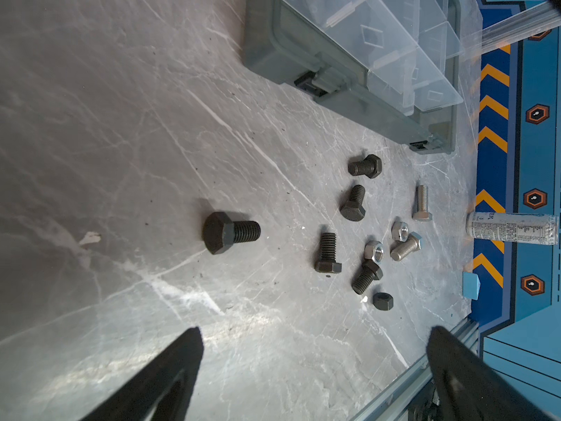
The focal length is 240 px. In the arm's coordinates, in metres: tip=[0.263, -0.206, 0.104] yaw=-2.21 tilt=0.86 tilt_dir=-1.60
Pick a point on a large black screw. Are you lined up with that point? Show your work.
Large black screw: at (230, 231)
Where the gripper would land if lowered vertically: (219, 285)
Offset right in the image ≈ -0.003 m
Offset up in the image ≈ 0.036 m
Image right, in the arm's axes = (cos(yaw), sin(yaw)) = (cos(-2.21), sin(-2.21)) = (-0.597, -0.803)
Image up, in the arm's axes = (-sin(yaw), cos(yaw)) = (0.803, -0.597)
Move = offset right * image right + offset up * image up = -0.003 * (-0.597, -0.803) + 0.036 * (0.803, -0.597) = (0.031, -0.019) m
New position = tip + move = (0.263, -0.206) + (0.031, -0.019) = (0.294, -0.225) m
Length of the move = sqrt(0.031^2 + (-0.019)^2) = 0.036 m
Lined up (within 0.02 m)? 0.036 >= 0.02, so no
